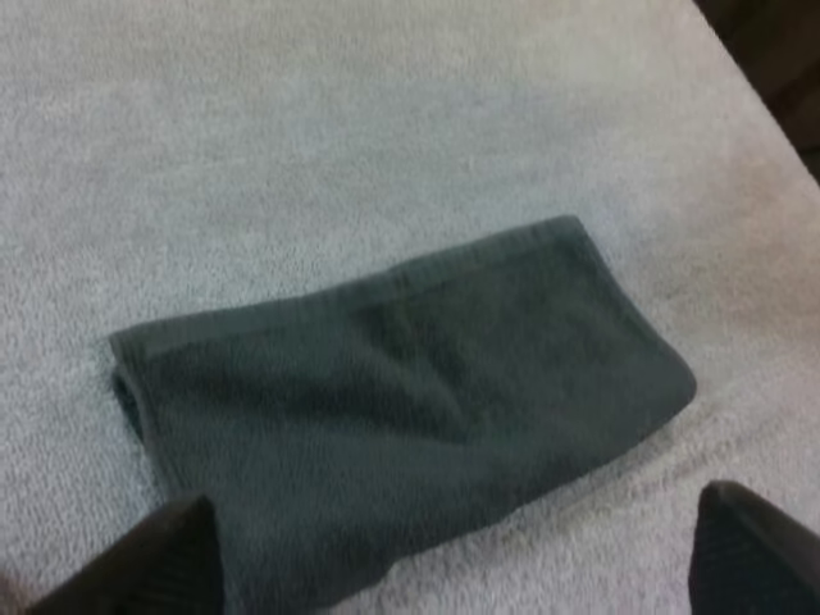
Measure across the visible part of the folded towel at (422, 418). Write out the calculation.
Real size ≈ 13.1 cm
Edges: (352, 281), (478, 528)
Size in pixels = √((478 - 352)² + (528 - 281)²) = 277 px
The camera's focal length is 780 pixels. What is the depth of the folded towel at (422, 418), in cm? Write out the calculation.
Distance from the camera = focal length × real size / size in pixels = 780 × 13.1 / 277 = 36.9 cm
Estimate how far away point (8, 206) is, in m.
0.327
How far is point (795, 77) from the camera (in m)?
1.083
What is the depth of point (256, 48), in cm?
41.7
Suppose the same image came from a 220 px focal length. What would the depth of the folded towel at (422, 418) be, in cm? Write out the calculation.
Distance from the camera = focal length × real size / size in pixels = 220 × 13.1 / 277 = 10.4 cm
